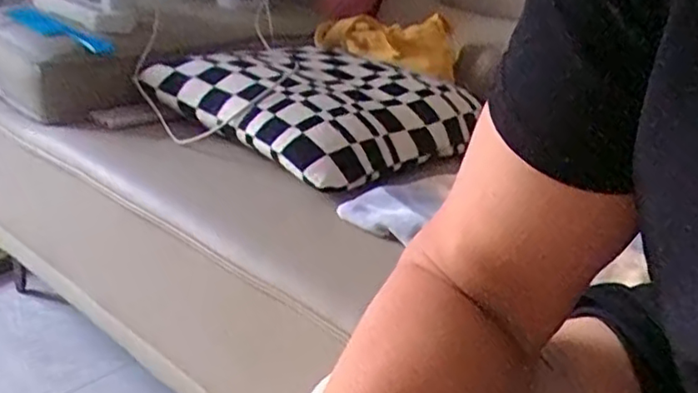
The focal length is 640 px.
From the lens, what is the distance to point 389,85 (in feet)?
3.090

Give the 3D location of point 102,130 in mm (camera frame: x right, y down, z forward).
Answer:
(-339, -91, 880)

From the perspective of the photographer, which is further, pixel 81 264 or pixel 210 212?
pixel 81 264

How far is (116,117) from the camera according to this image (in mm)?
909

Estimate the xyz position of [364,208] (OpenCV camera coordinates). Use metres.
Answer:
(0.017, 0.013, 0.707)

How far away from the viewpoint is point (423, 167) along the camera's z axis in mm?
863

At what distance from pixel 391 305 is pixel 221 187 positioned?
20.40 inches

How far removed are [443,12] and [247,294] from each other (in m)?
0.687

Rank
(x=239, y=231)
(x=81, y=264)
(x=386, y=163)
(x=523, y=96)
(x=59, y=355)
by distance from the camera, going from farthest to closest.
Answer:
1. (x=59, y=355)
2. (x=81, y=264)
3. (x=386, y=163)
4. (x=239, y=231)
5. (x=523, y=96)

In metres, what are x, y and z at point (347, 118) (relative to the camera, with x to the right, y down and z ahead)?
(-0.002, -0.100, 0.820)

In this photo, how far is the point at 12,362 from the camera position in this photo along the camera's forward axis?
1.045 m

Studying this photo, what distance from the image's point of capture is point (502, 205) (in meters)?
0.290

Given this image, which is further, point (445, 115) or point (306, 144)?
point (445, 115)

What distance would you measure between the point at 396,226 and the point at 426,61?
50.1 cm

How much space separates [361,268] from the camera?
2.133 feet

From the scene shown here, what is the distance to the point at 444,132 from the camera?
90.7cm

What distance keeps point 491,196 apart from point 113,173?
24.30 inches

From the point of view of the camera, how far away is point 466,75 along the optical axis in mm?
1131

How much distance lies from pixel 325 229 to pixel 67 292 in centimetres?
50.7

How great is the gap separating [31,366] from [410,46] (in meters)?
0.828

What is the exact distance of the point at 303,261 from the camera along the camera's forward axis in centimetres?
66.0

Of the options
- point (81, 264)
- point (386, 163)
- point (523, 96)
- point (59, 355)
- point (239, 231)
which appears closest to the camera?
point (523, 96)
